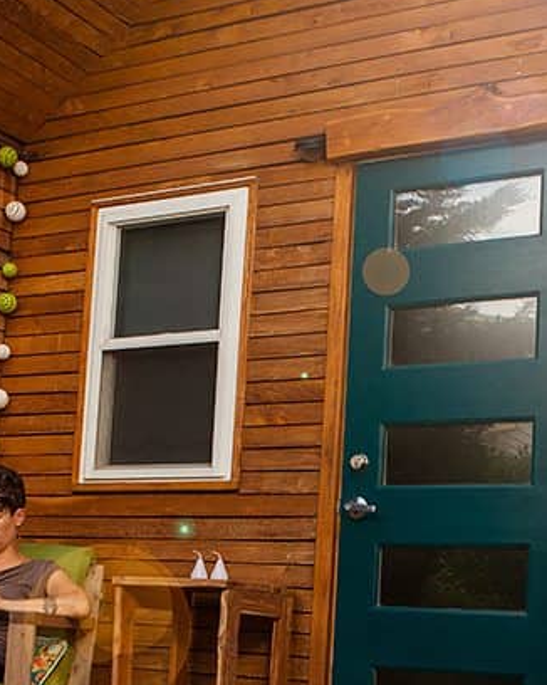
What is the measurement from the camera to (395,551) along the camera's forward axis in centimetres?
482

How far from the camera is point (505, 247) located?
15.8 feet

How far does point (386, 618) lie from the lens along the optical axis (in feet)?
15.6

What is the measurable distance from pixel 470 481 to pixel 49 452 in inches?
74.2

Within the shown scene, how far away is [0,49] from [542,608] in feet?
10.1

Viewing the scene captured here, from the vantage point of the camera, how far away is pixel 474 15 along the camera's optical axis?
16.5ft

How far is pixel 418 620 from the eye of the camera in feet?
15.4

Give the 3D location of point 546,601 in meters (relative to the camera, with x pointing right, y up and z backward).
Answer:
(0.89, -0.85, -4.45)

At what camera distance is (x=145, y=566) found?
5.35 meters

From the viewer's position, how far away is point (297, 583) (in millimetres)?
4965

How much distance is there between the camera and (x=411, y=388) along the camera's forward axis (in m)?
4.89

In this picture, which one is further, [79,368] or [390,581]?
[79,368]

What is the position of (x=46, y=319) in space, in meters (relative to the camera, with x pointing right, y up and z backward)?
(-0.97, 0.10, -5.85)

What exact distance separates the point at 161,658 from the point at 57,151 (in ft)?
7.31

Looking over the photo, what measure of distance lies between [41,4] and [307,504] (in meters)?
2.31

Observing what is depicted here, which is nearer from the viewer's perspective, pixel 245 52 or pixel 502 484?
pixel 502 484

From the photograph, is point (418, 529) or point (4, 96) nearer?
point (418, 529)

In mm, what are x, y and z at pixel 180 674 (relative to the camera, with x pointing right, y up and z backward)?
(-347, -1236, -5080)

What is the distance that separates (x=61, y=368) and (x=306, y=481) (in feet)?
4.23

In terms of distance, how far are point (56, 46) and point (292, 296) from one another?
154 cm

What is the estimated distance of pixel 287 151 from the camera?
5371 mm
